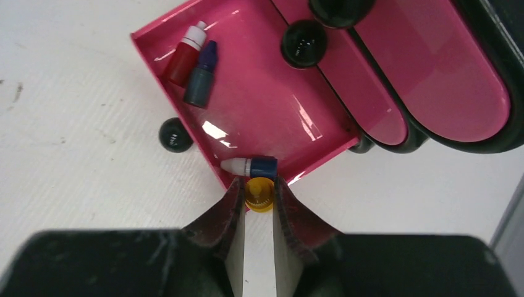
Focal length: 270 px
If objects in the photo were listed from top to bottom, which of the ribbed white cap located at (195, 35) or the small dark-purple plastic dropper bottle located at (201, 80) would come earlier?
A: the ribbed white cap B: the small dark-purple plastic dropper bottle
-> A
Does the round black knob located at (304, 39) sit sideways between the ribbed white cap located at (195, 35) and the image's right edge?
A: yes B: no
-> A
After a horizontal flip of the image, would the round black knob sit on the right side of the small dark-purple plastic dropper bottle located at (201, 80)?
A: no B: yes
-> A
